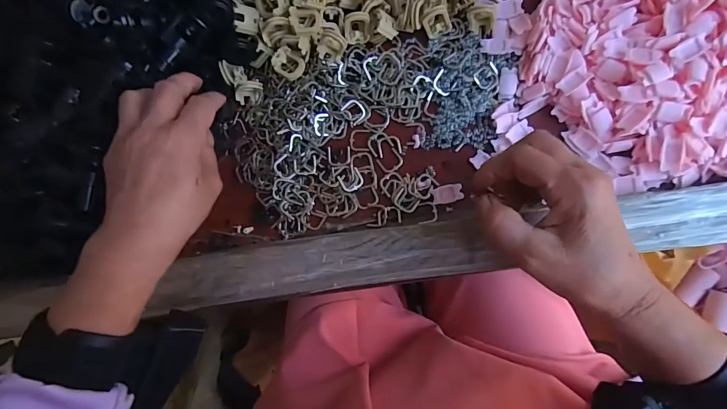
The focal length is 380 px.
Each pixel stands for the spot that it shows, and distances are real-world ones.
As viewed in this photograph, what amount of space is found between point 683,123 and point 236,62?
349mm

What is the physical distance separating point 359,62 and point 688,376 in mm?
301

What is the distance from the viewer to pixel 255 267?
301 mm

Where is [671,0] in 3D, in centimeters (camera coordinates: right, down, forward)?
(22.2, -14.6, 27.6)

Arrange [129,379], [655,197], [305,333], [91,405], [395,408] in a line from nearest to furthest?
[91,405] → [129,379] → [655,197] → [395,408] → [305,333]

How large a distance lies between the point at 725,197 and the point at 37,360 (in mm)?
440

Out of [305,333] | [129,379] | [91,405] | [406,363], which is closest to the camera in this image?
[91,405]

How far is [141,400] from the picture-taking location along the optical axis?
0.24 m

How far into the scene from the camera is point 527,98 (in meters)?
0.30

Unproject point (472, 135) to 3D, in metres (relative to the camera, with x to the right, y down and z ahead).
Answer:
(0.088, -0.056, 0.310)

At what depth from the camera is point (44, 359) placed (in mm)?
203

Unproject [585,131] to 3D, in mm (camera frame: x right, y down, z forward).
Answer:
(170, -56, 294)

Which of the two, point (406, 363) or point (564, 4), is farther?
point (406, 363)

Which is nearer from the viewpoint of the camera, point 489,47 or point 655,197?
point 655,197

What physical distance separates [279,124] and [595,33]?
0.25m

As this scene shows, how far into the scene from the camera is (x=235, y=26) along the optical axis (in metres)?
0.31

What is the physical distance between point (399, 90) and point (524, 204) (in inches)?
5.44

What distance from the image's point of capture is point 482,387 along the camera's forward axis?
0.31m

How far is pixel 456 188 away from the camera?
305 millimetres

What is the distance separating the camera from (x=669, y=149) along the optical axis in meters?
0.27

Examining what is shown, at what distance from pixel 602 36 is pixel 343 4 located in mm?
203

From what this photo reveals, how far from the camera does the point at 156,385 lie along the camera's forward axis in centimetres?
25.0
